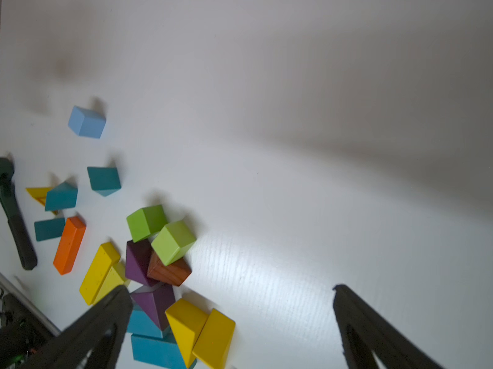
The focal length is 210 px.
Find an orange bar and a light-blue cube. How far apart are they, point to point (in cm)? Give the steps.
Orange bar: pixel (74, 229), depth ~ 31.3 cm
Light-blue cube: pixel (86, 123), depth ~ 27.9 cm
Offset across the image ~ 14.7 cm
Depth offset = 31.3 - 27.9 = 3.4 cm
Total distance = sqrt(offset across the image**2 + depth offset**2) = sqrt(14.7**2 + 3.4**2) = 15.1 cm
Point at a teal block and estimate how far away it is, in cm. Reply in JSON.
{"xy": [62, 196], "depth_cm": 31.3}
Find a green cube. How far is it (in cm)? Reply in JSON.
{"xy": [175, 240], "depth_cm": 21.6}
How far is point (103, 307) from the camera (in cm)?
8.1
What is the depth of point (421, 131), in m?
0.156
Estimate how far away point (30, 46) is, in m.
0.366
